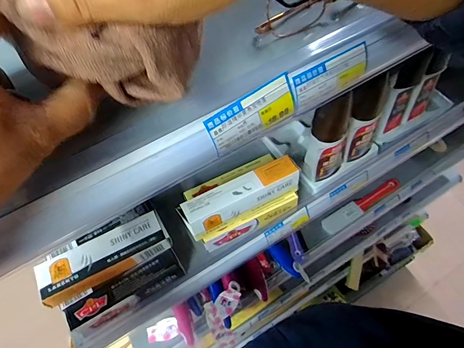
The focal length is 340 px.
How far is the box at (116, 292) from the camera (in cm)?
39.6
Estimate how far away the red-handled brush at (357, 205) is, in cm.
70.7
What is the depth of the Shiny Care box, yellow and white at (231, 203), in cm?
40.8
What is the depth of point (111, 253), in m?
0.375
